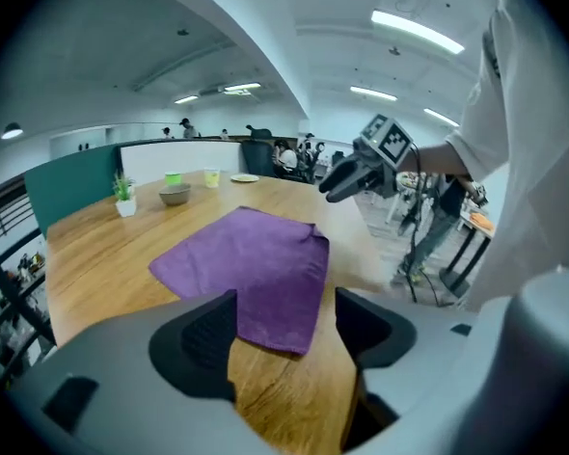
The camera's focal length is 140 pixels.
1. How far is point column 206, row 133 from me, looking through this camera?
Point column 206, row 133 sits about 458.8 cm away.
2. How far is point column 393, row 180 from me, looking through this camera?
Point column 393, row 180 sits about 22.3 cm away.
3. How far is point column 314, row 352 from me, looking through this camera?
Point column 314, row 352 sits about 13.4 cm away.
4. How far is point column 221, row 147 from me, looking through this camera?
Point column 221, row 147 sits about 104.4 cm away.
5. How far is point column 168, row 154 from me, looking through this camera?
Point column 168, row 154 sits about 63.5 cm away.
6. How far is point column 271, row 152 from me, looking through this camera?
Point column 271, row 152 sits about 168.6 cm away.
